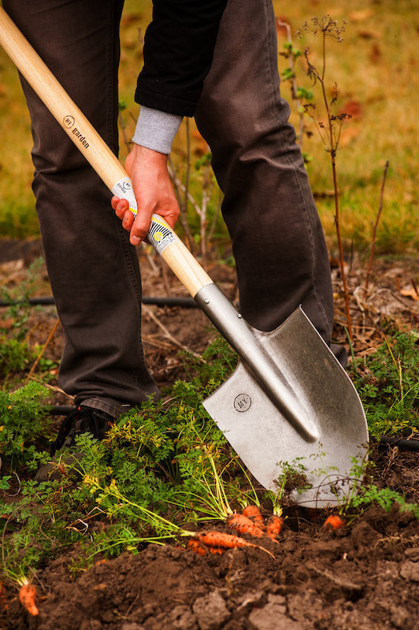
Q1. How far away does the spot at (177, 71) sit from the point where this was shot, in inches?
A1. 52.8

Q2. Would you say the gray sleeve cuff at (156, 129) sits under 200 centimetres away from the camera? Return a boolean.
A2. true

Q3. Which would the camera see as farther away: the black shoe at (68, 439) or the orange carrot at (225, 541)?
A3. black shoe

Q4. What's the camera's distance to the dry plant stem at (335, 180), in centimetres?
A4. 159.3

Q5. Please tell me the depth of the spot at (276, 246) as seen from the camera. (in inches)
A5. 59.1

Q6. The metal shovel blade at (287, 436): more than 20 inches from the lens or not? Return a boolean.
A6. true

